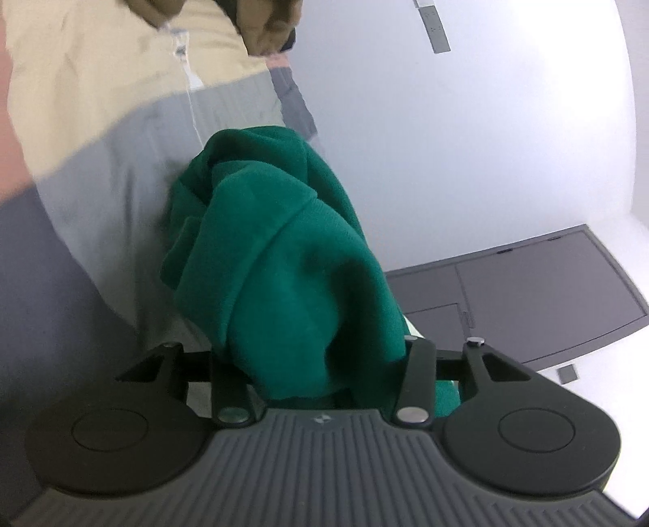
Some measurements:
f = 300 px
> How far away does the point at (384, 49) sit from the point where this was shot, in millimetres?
Looking through the camera, the point at (384, 49) is about 1188 millimetres away.
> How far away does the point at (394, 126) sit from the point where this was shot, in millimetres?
Looking through the camera, the point at (394, 126) is about 1425 millimetres away.
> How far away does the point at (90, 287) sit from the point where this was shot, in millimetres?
Looking through the camera, the point at (90, 287) is about 124 millimetres away.
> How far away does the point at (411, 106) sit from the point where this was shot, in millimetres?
Looking through the camera, the point at (411, 106) is about 1346 millimetres away.
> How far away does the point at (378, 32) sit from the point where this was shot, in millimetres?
Looking through the camera, the point at (378, 32) is about 1135 millimetres away.
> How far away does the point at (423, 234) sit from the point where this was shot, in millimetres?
Looking through the camera, the point at (423, 234) is about 1763 millimetres away.
